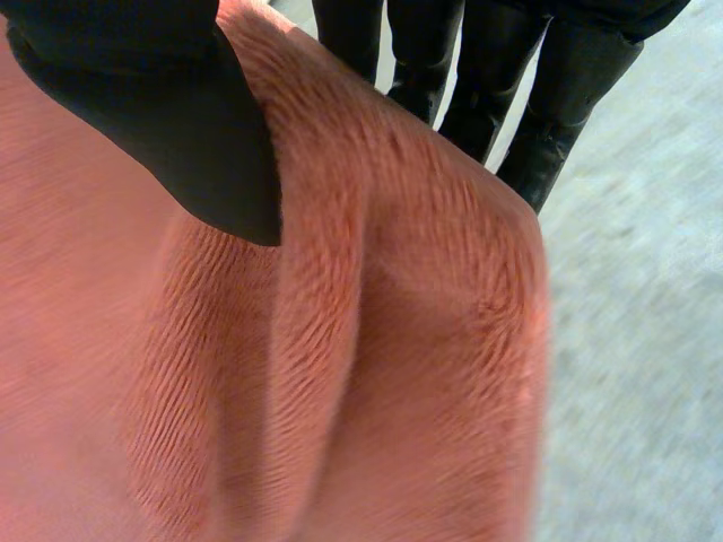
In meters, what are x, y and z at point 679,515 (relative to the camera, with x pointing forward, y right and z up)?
(0.465, 0.339, -0.262)

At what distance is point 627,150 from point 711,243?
148 millimetres

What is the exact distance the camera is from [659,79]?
56.8 centimetres

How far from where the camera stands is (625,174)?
55.9 centimetres

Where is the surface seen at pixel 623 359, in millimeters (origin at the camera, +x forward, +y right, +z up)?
(515, 309, -108)

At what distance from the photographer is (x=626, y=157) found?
0.563 metres

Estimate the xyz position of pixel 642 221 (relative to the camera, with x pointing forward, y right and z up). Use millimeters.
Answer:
(539, 348, 56)

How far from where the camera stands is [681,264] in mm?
514

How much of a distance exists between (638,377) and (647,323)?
0.209 ft

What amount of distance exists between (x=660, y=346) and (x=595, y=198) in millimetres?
193

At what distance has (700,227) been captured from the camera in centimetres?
51.6

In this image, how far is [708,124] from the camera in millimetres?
536

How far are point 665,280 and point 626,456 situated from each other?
207mm

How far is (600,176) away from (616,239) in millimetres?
87

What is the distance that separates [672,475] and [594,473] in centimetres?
7.5

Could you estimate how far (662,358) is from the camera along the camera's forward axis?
0.501 meters

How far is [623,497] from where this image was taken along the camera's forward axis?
19.12 inches

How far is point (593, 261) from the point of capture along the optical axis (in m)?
0.550
